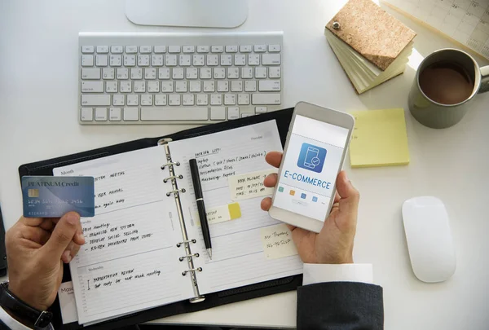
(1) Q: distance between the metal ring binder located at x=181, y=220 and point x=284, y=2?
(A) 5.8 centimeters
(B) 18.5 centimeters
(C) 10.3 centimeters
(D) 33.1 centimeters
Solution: (D)
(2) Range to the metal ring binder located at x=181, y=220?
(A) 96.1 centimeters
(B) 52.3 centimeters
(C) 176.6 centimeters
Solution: (A)
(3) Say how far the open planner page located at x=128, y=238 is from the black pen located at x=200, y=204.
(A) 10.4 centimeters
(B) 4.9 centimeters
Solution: (A)
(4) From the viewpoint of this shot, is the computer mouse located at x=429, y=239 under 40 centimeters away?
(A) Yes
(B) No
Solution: (B)
